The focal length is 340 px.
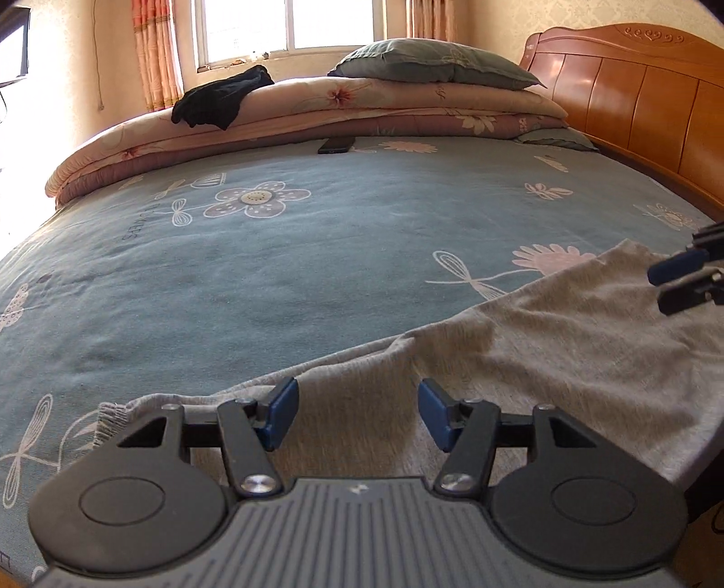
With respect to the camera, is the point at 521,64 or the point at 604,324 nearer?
the point at 604,324

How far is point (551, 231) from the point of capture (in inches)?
16.82

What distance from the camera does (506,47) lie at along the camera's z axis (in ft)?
5.250

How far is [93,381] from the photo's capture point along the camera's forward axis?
0.224 m

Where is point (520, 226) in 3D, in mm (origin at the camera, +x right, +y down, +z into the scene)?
(231, -112, 435)

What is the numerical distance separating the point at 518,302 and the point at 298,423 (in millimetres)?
211

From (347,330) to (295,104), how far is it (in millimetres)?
852

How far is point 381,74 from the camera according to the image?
0.848 m

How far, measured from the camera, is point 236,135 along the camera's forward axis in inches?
33.35

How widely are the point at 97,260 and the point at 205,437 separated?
47.5 centimetres

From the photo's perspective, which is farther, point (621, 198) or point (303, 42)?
point (303, 42)

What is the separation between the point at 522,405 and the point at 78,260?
613mm

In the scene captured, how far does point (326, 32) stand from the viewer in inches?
75.72

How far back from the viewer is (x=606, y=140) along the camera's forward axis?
0.971 metres

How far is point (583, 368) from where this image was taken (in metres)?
0.221

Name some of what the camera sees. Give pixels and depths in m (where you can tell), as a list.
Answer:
- pale grey knit garment (543, 343): 0.245 m
- crumpled black garment (222, 97): 0.736 m
- orange wooden headboard (634, 99)
- folded pink floral quilts (316, 113): 0.879 m
- grey-green pillow (430, 61): 0.811 m
- blue flower-patterned bedsheet (271, 271): 0.344 m

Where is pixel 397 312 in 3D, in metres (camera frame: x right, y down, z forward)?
(0.034, 0.006, 0.286)

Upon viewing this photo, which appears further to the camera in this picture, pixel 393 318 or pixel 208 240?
pixel 208 240
